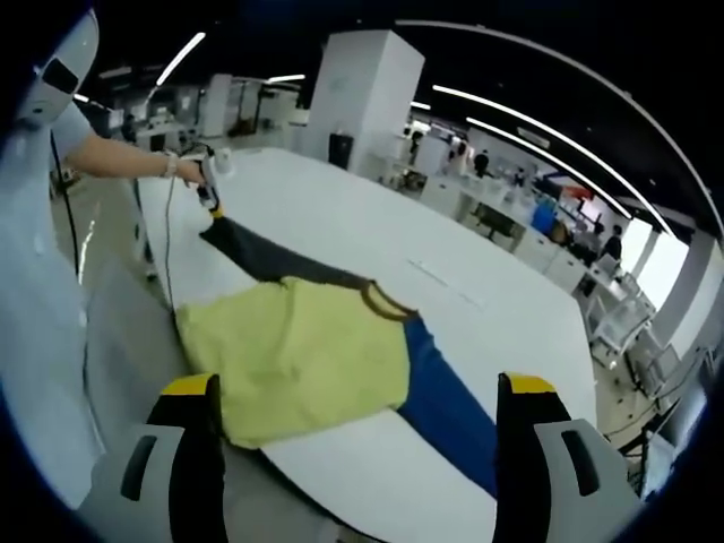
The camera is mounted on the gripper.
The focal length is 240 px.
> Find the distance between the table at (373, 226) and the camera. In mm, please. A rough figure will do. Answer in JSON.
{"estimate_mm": 810}
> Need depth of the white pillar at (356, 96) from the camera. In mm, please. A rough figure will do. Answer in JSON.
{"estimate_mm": 2460}
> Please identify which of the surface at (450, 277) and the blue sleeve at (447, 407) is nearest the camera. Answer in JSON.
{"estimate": "blue sleeve at (447, 407)"}
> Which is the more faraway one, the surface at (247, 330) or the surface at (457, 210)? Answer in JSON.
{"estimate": "surface at (457, 210)"}
